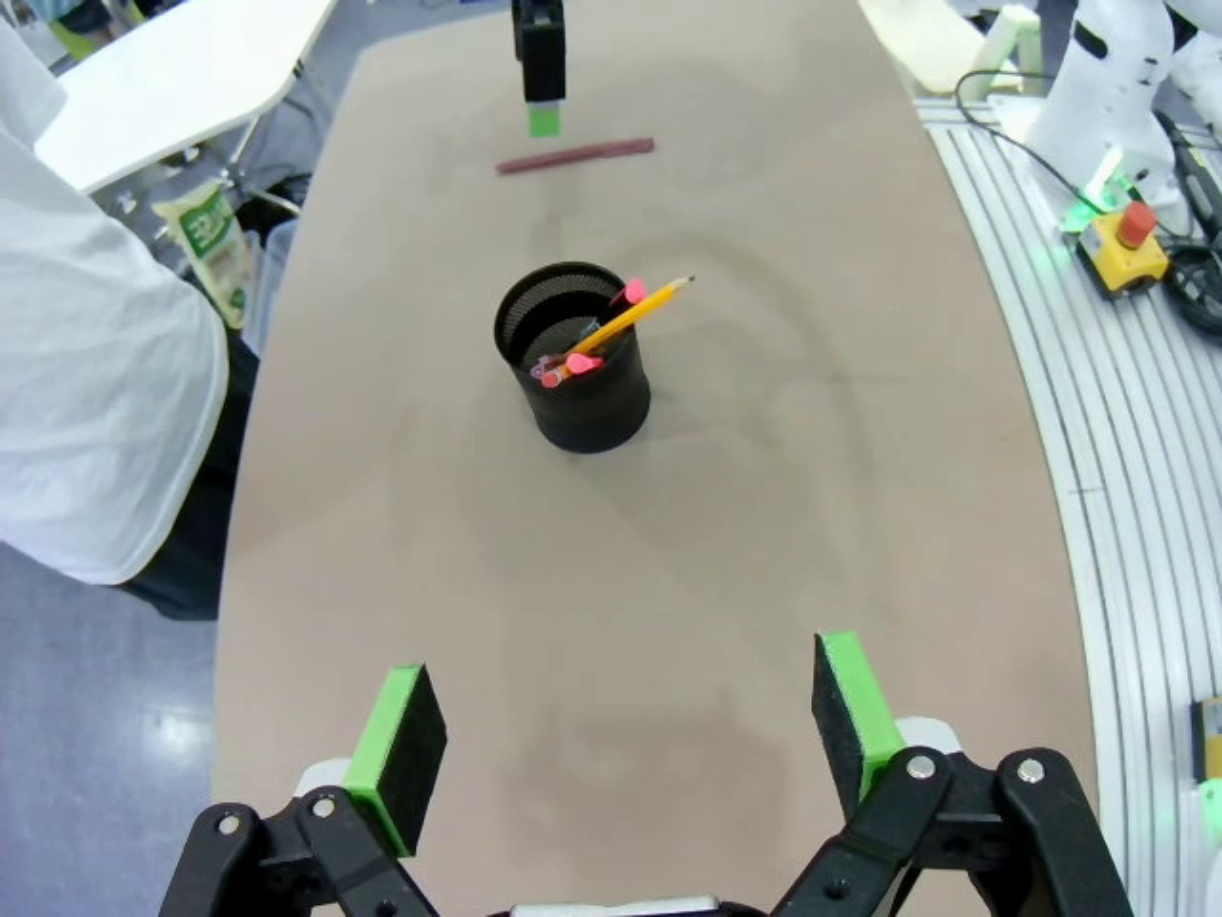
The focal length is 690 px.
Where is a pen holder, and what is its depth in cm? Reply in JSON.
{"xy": [592, 411], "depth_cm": 41.6}
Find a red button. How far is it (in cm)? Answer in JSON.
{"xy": [1138, 220], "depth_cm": 51.1}
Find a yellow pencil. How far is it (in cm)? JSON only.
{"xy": [592, 342], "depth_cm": 36.2}
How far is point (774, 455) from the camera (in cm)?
44.6
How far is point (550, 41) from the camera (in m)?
0.370
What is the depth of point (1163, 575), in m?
0.491
